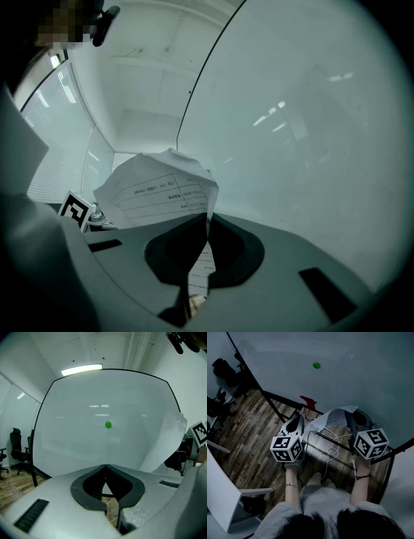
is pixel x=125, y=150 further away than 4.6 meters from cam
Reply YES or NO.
NO

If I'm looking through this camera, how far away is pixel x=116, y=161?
2.23 meters

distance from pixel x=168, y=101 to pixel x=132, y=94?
1.03 meters

